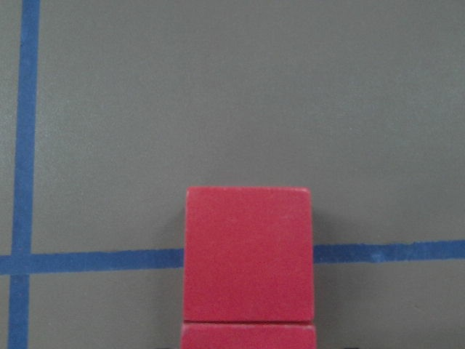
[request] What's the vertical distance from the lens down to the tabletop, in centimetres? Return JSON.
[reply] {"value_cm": 18.0}
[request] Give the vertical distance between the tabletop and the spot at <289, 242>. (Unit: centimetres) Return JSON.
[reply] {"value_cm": 4.7}
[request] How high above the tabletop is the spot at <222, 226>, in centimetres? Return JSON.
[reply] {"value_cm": 4.6}
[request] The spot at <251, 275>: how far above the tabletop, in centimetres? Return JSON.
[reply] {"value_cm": 4.7}
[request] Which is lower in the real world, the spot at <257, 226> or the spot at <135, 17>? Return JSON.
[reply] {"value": "spot at <135, 17>"}
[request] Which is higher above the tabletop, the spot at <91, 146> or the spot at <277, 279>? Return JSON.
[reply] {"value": "spot at <277, 279>"}
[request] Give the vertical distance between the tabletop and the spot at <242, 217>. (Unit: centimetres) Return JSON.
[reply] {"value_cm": 4.6}
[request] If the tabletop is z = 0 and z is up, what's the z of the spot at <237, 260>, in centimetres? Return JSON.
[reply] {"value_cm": 4.7}
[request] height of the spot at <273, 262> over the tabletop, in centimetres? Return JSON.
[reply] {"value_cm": 4.7}
